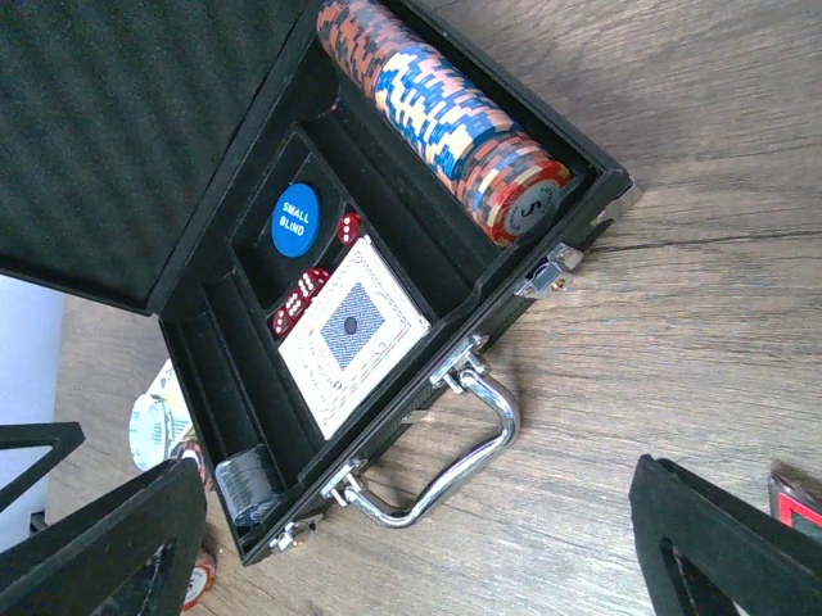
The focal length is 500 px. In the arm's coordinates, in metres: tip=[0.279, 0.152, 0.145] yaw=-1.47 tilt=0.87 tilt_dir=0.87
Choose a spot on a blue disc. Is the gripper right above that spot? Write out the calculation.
Blue disc: at (296, 218)
Spot straight below the gripper: (630, 433)
Error right in the image ≈ -0.195 m
Error up in the image ≈ 0.123 m
Image right, in the arm's axes = (cos(yaw), sin(yaw)) = (cos(-1.47), sin(-1.47)) = (0.101, -0.995)
Image up, in the arm's axes = (-sin(yaw), cos(yaw)) = (0.995, 0.101)
Move = error right × image right + error up × image up = -0.195 × (0.101, -0.995) + 0.123 × (0.995, 0.101) = (0.103, 0.206) m
New position = tip + move = (0.279, 0.152) + (0.103, 0.206) = (0.382, 0.358) m
Length of the move = √(0.103² + 0.206²) = 0.230 m
Lined up (within 0.02 m)? 0.230 ≥ 0.02, so no
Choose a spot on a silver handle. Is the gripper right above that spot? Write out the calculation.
Silver handle: at (389, 516)
Spot straight below the gripper: (630, 433)
Error right in the image ≈ -0.114 m
Error up in the image ≈ -0.049 m
Image right, in the arm's axes = (cos(yaw), sin(yaw)) = (cos(-1.47), sin(-1.47)) = (0.101, -0.995)
Image up, in the arm's axes = (-sin(yaw), cos(yaw)) = (0.995, 0.101)
Move = error right × image right + error up × image up = -0.114 × (0.101, -0.995) + (-0.049) × (0.995, 0.101) = (-0.060, 0.108) m
New position = tip + move = (0.279, 0.152) + (-0.060, 0.108) = (0.219, 0.260) m
Length of the move = √((-0.060)² + 0.108²) = 0.124 m
Lined up (within 0.02 m)? 0.124 ≥ 0.02, so no
